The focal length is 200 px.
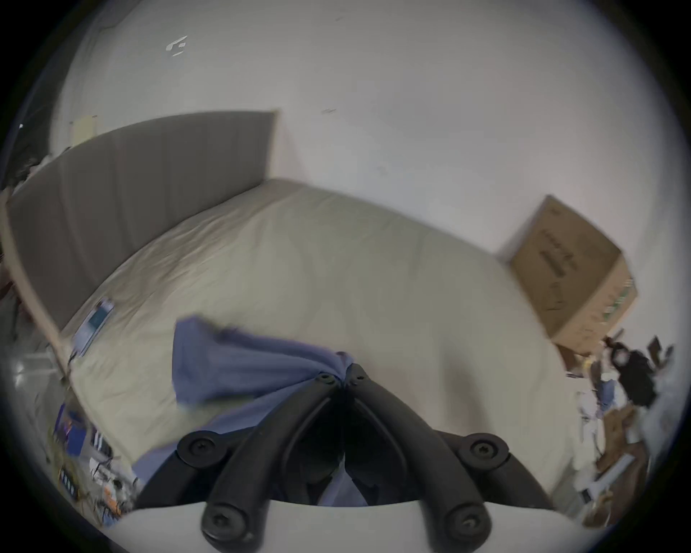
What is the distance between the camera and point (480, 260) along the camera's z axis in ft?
2.77

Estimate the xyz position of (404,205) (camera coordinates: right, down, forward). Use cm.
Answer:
(30.1, -36.9, 98.2)

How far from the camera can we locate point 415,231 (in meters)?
0.85

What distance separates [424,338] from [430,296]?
0.501 feet

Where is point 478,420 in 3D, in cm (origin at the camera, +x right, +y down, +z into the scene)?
(26.6, 28.8, 28.7)

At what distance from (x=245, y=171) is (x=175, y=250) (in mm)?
513

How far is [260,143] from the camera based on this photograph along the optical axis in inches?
30.05

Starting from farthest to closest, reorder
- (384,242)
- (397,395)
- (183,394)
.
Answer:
(384,242)
(397,395)
(183,394)

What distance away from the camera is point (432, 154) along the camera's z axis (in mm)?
792

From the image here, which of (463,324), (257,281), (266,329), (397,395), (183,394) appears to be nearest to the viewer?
(183,394)

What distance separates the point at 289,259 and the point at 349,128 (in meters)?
0.74

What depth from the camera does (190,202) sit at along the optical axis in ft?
1.75

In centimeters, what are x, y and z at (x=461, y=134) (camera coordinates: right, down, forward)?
(53.5, -65.8, 69.5)

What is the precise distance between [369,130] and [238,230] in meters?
0.73

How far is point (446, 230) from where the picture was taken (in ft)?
3.31

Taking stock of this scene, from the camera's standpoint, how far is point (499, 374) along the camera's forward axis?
0.38m

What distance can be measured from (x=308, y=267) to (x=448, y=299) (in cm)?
40.6

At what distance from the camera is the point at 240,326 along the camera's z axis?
1.108ft

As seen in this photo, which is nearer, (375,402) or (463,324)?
(375,402)

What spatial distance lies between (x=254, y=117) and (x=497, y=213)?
1.27 m

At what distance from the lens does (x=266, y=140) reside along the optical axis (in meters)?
0.80

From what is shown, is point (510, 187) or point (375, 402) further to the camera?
point (510, 187)

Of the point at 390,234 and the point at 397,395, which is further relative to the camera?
the point at 390,234
